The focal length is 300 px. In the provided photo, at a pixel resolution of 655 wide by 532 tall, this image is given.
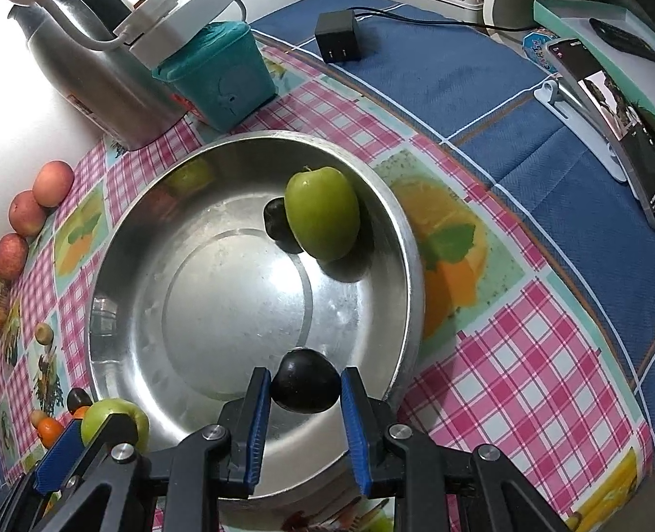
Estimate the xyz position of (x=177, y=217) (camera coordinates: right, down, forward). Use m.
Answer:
(-0.116, -0.041, 0.212)

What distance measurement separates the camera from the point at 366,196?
156mm

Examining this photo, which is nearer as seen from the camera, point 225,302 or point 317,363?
point 317,363

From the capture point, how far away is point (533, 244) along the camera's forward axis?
152 millimetres

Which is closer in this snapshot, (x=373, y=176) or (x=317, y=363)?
(x=317, y=363)

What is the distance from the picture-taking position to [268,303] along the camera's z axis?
17.7cm

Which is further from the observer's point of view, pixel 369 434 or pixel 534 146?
pixel 534 146

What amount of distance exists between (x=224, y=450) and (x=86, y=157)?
50.0cm

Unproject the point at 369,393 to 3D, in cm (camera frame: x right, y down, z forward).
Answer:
(2.0, 5.8, 12.8)

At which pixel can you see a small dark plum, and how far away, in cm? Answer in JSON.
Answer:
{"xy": [276, 222], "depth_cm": 17.3}

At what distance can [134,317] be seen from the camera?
7.71 inches

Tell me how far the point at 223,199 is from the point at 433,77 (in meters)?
0.209

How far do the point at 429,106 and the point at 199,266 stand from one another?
8.50 inches

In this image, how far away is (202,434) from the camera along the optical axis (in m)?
0.069

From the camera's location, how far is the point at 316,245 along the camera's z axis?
154 mm

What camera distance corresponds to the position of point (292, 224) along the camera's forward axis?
0.155 meters

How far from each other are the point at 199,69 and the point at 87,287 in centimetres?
23.2

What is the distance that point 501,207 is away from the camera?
0.164 m
